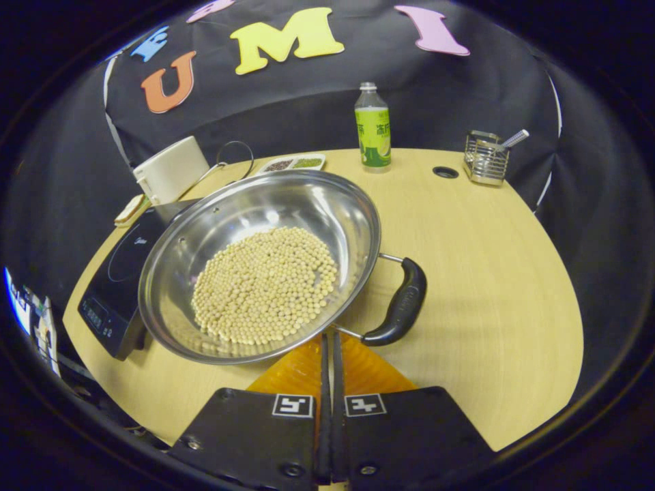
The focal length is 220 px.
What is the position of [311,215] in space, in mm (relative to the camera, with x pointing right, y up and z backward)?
(-20, 42, -270)

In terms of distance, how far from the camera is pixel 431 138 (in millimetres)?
560

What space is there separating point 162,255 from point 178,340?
140 mm

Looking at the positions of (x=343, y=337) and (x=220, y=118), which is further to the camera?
(x=220, y=118)

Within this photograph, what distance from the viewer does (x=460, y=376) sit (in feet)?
0.435

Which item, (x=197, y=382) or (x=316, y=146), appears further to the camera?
(x=316, y=146)

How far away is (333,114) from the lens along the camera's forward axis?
565 mm

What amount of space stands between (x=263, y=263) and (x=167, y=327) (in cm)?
14.1

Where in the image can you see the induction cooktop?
(114, 283)

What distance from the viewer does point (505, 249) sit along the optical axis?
22.0cm

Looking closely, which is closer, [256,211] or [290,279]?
[290,279]

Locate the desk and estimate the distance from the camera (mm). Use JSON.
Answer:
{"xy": [490, 273], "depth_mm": 203}

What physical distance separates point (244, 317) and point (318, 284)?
88 mm

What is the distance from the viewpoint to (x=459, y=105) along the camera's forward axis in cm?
43.9

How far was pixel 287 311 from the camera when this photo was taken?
0.671ft

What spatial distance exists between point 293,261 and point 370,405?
20.1 cm

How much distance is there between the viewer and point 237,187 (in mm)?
286

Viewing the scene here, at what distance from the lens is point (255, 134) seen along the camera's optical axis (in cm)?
63.6

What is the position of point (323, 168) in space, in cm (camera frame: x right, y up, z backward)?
(-0.8, 20.0, -47.1)
